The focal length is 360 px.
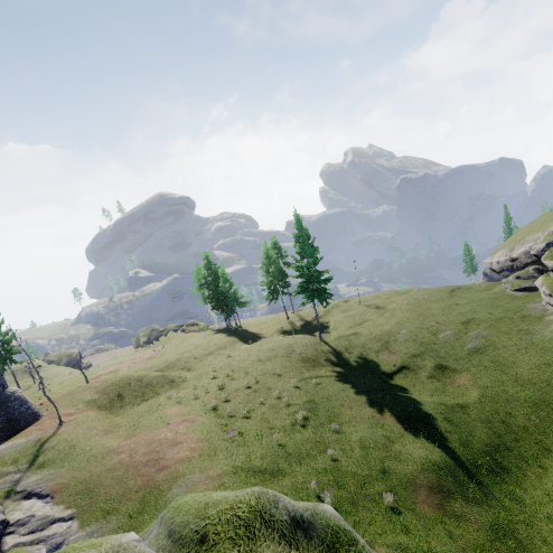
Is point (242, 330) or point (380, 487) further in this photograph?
point (242, 330)

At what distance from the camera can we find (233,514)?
322 cm

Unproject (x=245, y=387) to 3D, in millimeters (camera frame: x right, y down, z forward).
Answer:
(-2710, 10272, 32094)

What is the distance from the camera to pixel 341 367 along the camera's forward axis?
1389 inches

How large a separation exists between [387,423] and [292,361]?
14.1 m

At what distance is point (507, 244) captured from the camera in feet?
171

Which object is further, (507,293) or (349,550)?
(507,293)

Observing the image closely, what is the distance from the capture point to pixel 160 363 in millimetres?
45045

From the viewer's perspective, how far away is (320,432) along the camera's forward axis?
2381cm

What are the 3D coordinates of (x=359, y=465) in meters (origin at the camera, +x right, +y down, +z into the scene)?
(5.05, 11.48, 20.47)

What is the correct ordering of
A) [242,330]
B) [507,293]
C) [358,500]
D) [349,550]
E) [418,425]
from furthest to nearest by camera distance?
[242,330] → [507,293] → [418,425] → [358,500] → [349,550]

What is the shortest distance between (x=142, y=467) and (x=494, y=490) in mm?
20645

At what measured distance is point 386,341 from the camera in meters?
38.4

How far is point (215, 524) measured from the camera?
3.23 m

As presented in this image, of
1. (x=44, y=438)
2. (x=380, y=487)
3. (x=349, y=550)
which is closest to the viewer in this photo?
(x=349, y=550)

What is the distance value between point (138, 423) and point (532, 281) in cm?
4487

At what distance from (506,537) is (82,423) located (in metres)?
29.6

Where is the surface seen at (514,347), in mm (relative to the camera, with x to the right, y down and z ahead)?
(21574, 6554, 30408)

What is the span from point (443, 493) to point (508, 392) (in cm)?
1206

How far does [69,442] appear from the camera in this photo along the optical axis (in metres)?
25.8

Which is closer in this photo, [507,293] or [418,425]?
[418,425]

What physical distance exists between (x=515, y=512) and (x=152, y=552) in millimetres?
22916

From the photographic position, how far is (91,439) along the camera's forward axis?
1021 inches
